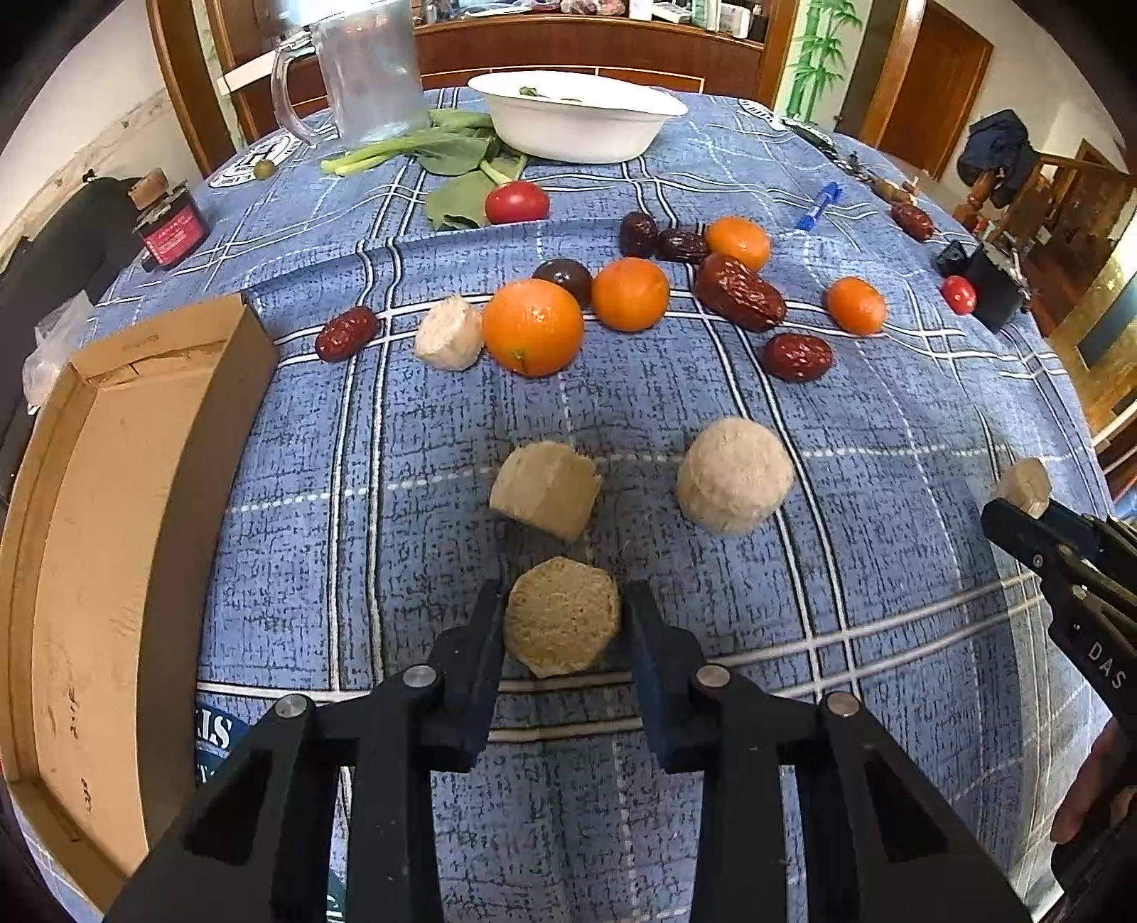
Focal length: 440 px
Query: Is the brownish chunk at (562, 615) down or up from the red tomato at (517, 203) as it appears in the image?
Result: down
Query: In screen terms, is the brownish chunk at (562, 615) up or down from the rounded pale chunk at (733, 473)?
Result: down
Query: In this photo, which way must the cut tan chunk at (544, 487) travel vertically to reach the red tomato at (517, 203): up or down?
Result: up
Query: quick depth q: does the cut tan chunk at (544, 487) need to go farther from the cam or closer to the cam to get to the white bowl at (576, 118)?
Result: farther
